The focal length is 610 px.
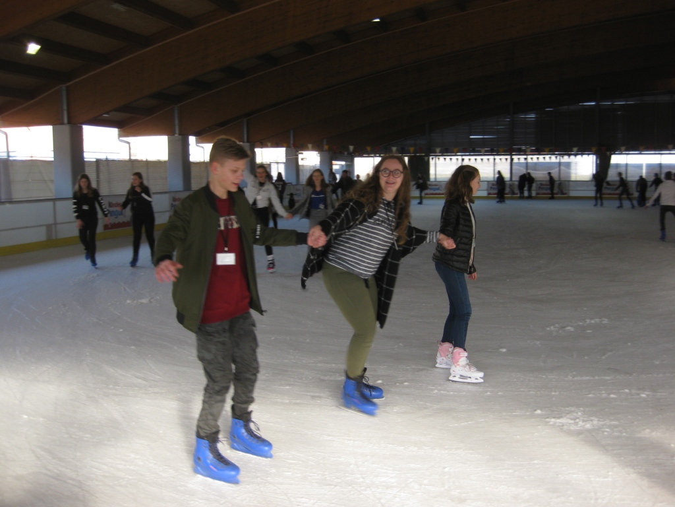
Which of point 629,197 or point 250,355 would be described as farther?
point 629,197

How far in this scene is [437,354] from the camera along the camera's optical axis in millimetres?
4547

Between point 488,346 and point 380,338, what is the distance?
902mm

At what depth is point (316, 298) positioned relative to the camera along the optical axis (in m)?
6.96

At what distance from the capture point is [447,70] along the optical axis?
24547 mm

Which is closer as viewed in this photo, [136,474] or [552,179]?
[136,474]

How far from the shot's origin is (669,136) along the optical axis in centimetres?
3447

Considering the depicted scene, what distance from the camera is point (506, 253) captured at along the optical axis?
415 inches

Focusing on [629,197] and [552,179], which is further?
[552,179]

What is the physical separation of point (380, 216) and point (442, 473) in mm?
1358

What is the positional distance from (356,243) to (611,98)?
37.0m

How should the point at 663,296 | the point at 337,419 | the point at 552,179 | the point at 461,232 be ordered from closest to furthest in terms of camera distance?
the point at 337,419
the point at 461,232
the point at 663,296
the point at 552,179

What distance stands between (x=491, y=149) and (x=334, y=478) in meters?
35.7

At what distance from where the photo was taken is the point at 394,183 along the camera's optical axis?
132 inches

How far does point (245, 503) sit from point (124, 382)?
1.90 m

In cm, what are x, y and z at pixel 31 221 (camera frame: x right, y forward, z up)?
(-607, 1211, 64)

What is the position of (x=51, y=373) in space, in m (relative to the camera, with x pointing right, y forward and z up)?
(-2.02, 4.31, -0.85)

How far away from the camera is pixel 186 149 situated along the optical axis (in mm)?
21766

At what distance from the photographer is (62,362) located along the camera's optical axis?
4570 mm

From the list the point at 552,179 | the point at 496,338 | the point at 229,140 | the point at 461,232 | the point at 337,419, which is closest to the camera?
the point at 229,140

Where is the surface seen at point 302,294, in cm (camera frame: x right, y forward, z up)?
(-41, 719, -49)

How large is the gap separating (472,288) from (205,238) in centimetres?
531

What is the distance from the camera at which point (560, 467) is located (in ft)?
9.32
